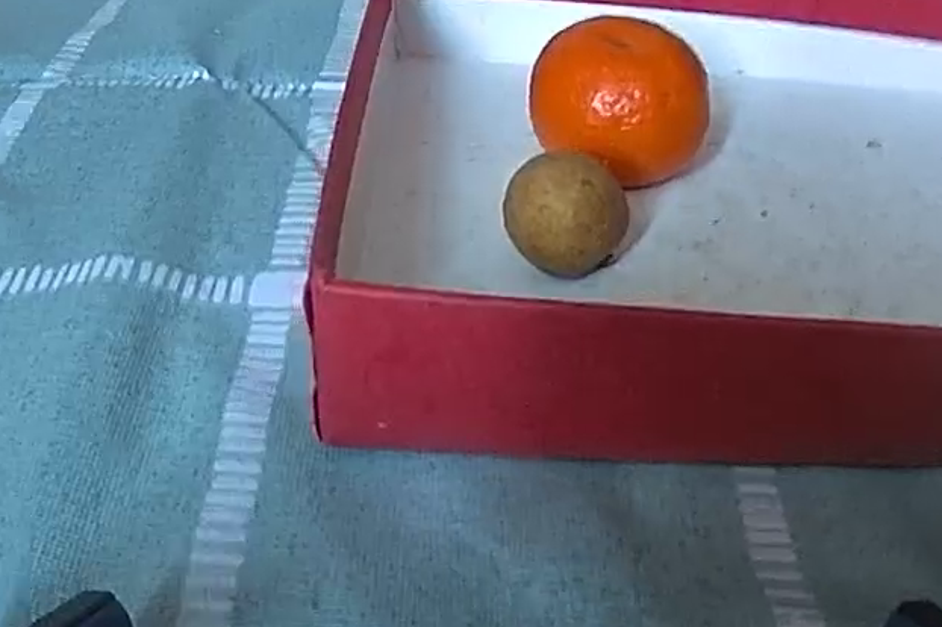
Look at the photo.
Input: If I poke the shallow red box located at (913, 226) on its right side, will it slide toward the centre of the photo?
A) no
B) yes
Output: B)
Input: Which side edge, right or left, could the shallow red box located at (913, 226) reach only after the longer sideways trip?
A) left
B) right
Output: A)
